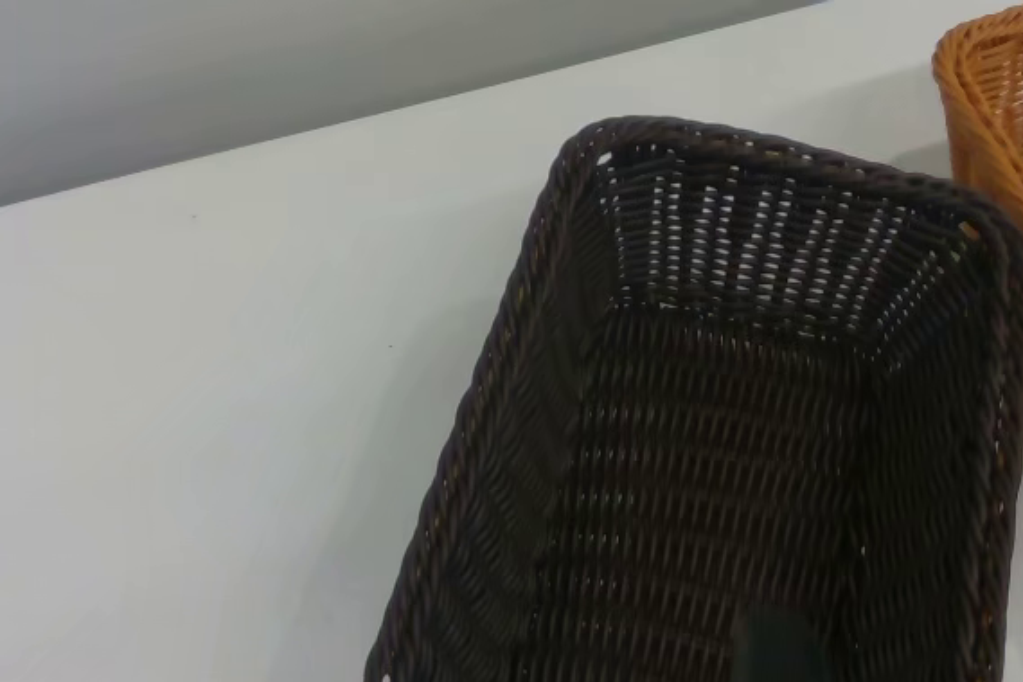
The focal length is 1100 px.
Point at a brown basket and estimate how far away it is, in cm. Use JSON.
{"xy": [745, 396], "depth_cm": 51.9}
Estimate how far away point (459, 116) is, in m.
0.631
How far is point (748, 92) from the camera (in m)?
0.643
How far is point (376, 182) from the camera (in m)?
0.606
